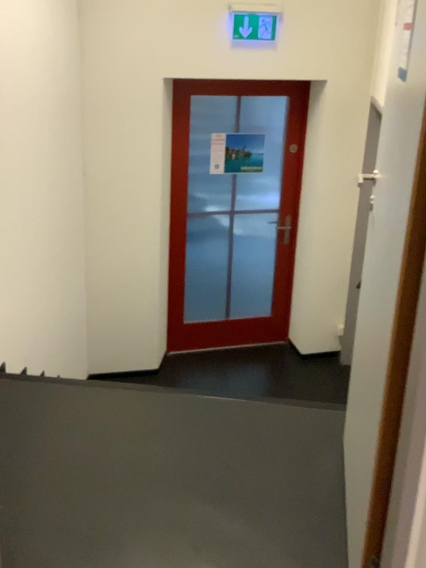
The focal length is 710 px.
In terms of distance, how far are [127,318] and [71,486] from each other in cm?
264

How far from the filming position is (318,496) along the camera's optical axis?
7.78 ft

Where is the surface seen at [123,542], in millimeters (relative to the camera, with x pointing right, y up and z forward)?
(-263, -761, 2129)

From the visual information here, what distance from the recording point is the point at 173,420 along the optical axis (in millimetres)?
2770

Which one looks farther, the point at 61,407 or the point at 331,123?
the point at 331,123

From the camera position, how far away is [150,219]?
4774 millimetres

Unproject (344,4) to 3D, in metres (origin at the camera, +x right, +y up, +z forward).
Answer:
(0.87, 1.84, 4.58)

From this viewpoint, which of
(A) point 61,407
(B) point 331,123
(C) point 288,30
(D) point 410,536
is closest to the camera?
(D) point 410,536

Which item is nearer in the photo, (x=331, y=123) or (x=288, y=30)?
(x=288, y=30)

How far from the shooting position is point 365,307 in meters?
2.04

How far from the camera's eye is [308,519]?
2.26m

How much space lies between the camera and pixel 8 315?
11.9 feet

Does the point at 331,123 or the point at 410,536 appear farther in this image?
the point at 331,123

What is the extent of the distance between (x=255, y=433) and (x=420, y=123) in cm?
159

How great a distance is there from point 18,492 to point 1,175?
1.61m

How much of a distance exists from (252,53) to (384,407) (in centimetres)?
343

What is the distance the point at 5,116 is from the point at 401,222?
2.21 metres

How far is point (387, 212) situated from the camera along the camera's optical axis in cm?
190

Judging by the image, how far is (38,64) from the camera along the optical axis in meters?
3.58

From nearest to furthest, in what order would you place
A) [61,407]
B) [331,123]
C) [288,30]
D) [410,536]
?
[410,536]
[61,407]
[288,30]
[331,123]

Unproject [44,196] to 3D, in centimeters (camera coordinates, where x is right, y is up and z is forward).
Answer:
(-91, 48, 381)

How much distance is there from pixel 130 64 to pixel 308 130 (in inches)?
53.6

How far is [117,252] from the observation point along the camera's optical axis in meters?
4.75
